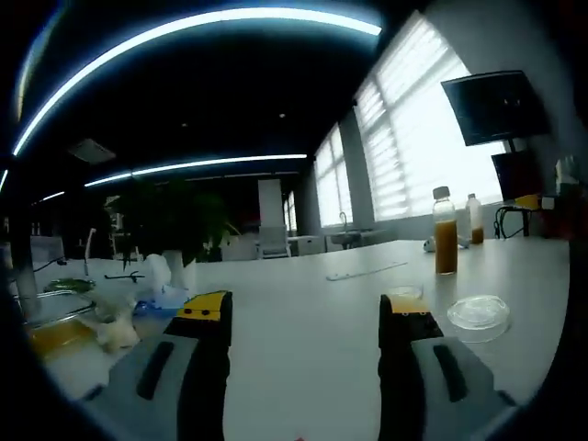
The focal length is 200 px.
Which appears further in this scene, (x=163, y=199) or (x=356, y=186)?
(x=356, y=186)

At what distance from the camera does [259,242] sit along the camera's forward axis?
9.485 ft

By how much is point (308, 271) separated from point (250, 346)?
1.624 feet

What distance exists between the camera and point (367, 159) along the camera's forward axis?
2331mm

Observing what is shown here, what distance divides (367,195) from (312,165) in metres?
2.62

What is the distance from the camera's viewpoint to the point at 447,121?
1.08 metres

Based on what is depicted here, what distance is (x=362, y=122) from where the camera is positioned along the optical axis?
2.37m

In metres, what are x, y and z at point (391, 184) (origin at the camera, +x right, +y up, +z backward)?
(0.980, 0.291, -1.916)

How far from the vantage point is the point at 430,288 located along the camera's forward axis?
32.0cm

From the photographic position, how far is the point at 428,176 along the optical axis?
1.40 metres

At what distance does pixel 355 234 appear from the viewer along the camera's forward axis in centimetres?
185.5

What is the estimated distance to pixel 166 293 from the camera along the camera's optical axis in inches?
9.24

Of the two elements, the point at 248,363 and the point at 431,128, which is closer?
the point at 248,363

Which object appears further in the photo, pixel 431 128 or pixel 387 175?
pixel 387 175

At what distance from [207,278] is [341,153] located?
9.918 ft

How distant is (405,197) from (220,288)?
1.79 metres

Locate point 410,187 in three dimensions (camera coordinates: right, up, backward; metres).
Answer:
(1.047, 0.224, -1.639)
